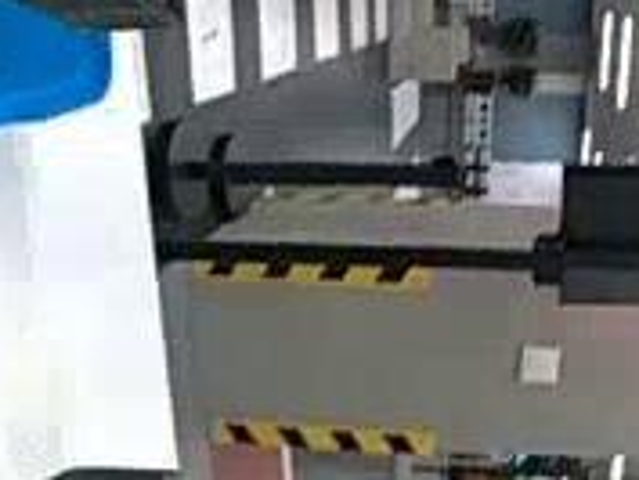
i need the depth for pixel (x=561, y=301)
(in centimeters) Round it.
181 centimeters.
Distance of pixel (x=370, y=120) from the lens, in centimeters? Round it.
592 centimeters.
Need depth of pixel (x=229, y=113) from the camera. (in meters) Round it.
3.06 meters.
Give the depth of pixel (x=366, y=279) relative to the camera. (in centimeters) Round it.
261 centimeters.
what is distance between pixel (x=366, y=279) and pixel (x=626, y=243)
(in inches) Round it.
43 inches.
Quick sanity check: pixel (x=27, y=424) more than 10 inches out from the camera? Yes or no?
Yes.
